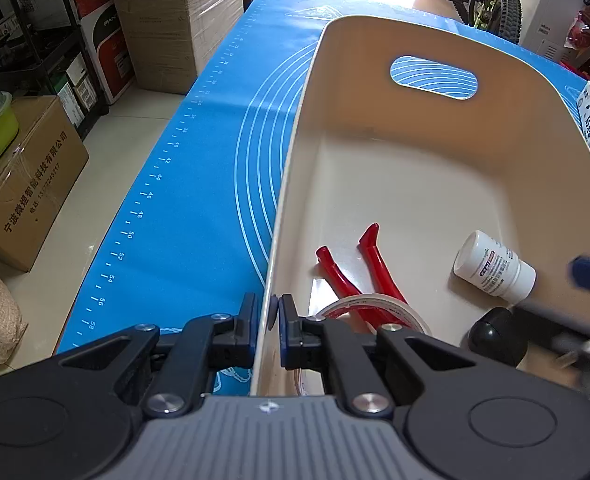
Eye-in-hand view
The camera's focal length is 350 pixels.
How far back from the lens is the spot at pixel (117,81)? Tell me briefly.
It's 923 millimetres away.
I want to know how far the spot at pixel (302,352) is from the camera. Tell me briefly.
Roughly 100 millimetres from the viewpoint.
Please determine how far apart the spot at pixel (98,322) and the spot at pixel (214,199) are. Tell me briefly.
It comes to 133 millimetres.
Of the two, the spot at pixel (98,322) and the spot at pixel (117,41), which is closest to the camera? Tell me briefly.
Looks like the spot at pixel (98,322).
